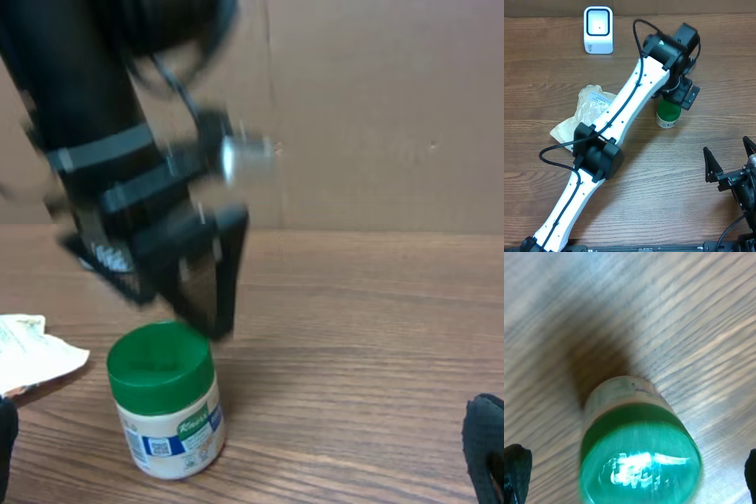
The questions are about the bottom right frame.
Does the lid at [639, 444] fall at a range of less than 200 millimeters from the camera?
Yes

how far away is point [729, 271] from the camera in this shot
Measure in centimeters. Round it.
~17 centimeters

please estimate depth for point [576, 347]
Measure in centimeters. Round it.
~18 centimeters

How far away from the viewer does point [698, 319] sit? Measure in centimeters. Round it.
~18 centimeters

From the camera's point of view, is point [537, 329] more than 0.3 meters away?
No

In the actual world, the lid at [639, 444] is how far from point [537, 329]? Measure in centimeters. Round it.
~12 centimeters

